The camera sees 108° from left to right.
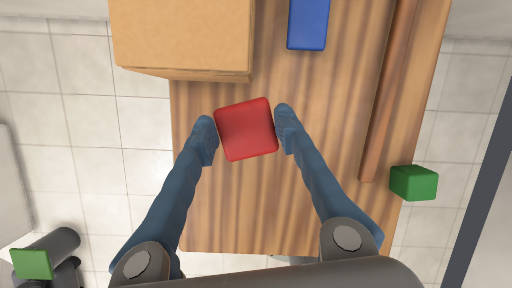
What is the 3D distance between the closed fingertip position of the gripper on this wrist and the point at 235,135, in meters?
0.014

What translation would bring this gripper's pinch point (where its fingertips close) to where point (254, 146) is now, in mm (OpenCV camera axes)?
(8, 19, 5)

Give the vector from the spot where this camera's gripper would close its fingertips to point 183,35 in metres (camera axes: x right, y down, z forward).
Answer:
(-0.061, -0.089, 0.008)

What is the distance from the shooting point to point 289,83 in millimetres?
309

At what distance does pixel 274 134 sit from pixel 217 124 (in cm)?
5.5

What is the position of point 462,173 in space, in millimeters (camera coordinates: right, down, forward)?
(1257, 180, 1146)

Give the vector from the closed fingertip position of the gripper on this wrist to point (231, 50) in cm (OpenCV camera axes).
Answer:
(-1.5, -7.6, 1.1)

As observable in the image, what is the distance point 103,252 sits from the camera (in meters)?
1.277

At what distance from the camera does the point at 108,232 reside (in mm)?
1241

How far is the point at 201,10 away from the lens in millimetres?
179

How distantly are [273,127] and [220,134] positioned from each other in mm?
51

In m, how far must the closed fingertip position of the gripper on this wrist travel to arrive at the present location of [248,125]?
0.003

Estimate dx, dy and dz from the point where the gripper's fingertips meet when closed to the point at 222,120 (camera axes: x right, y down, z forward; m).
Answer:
(-0.022, -0.005, 0.000)

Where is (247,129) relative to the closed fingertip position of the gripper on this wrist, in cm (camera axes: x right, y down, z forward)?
(0.2, 0.3, 0.2)

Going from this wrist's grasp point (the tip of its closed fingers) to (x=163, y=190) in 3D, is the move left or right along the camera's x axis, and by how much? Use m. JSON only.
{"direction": "left", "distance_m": 0.042}

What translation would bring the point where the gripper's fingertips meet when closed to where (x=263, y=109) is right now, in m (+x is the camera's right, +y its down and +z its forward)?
(0.017, -0.015, -0.004)

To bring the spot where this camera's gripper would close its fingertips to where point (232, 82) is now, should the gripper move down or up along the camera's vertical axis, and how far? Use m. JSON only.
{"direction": "up", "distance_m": 0.082}

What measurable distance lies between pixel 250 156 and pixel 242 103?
51mm

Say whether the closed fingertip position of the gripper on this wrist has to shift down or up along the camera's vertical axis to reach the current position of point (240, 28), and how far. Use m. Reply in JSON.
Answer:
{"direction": "up", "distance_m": 0.095}

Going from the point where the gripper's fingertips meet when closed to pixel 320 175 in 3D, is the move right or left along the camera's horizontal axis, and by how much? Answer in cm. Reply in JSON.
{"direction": "right", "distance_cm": 4.3}
